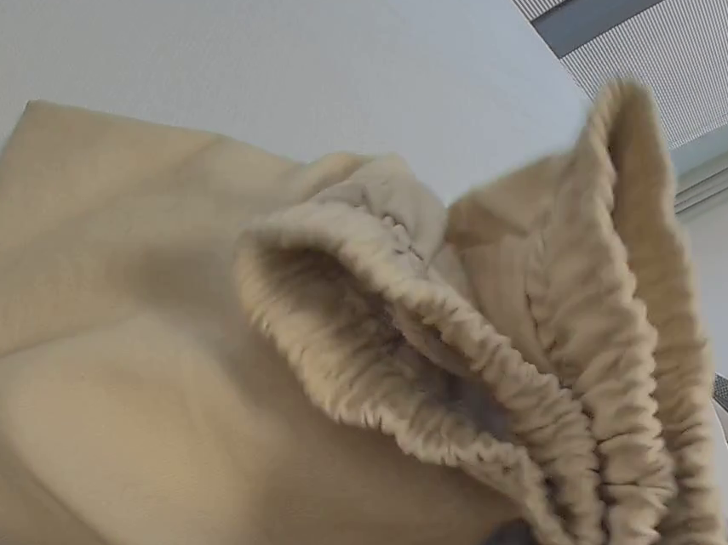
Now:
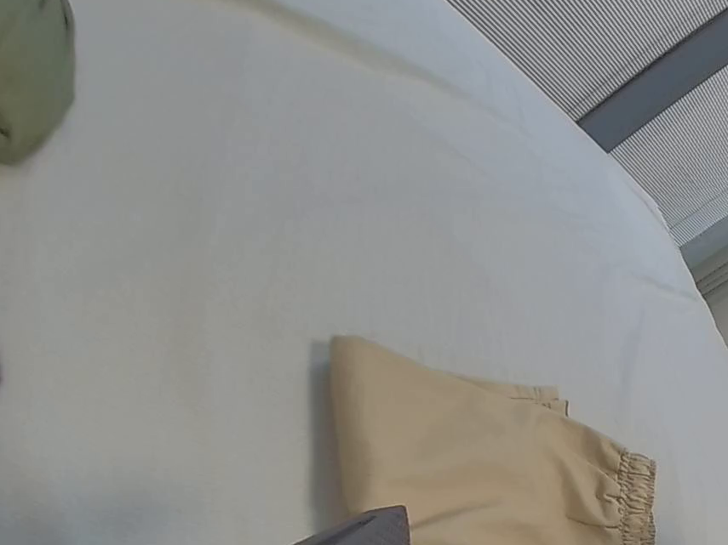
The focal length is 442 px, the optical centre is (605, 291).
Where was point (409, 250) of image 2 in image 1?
[251, 50]
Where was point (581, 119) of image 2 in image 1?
[535, 20]
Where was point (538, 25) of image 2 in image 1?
out of view
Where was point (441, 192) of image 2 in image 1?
[321, 9]
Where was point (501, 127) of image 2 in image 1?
out of view
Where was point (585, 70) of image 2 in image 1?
out of view
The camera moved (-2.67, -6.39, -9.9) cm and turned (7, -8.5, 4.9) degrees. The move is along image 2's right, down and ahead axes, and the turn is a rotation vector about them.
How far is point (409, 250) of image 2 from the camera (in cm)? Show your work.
In image 1: (251, 50)
Lens distortion: too large to triangulate
Depth ≈ 33.6 cm
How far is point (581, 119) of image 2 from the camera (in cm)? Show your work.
In image 1: (535, 20)
Lens distortion: too large to triangulate
Depth ≈ 144.2 cm
